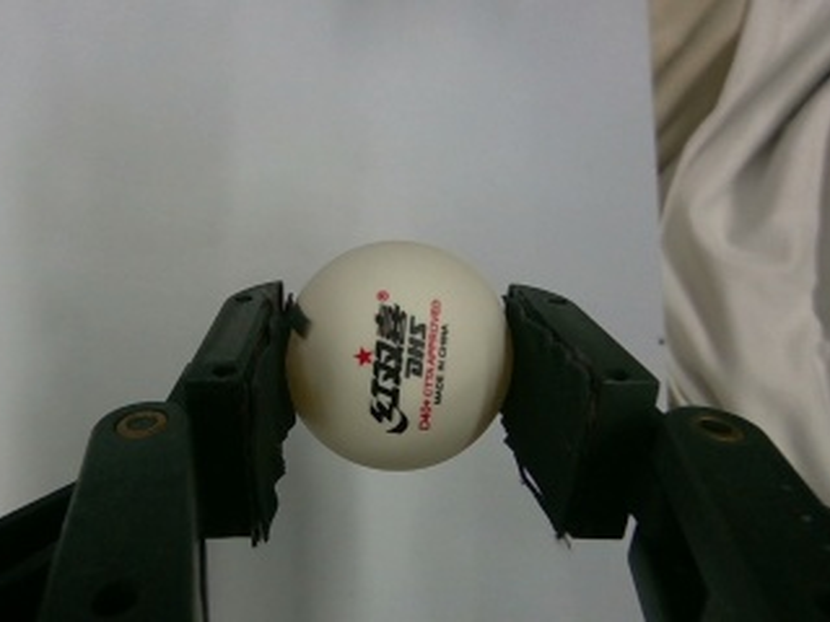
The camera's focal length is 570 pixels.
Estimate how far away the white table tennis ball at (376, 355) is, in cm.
8.6
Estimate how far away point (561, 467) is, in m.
0.08
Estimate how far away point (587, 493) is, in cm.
7.4
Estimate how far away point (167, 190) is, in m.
0.20
